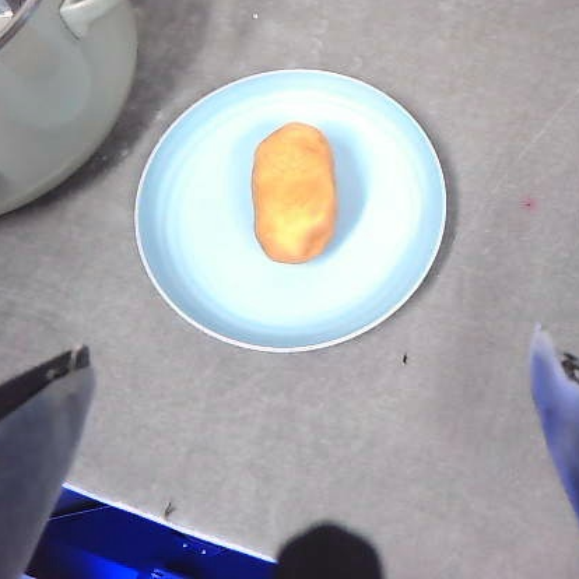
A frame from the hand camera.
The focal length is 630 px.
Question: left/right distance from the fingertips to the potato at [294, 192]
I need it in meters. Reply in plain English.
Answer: The left/right gap between the gripper fingers and the potato at [294, 192] measures 0.013 m to the left.

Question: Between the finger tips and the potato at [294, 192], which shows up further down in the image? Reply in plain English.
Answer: The finger tips are further down in the image.

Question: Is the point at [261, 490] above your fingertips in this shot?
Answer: No.

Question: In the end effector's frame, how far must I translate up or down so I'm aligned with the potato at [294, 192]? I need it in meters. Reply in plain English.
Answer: The gripper's vertical error to the potato at [294, 192], expressed in its own frame, is 0.034 m down.

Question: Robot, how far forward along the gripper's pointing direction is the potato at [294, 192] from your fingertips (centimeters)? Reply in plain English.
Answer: The along-axis distance from the fingertips to the potato at [294, 192] works out to 23.8 cm.

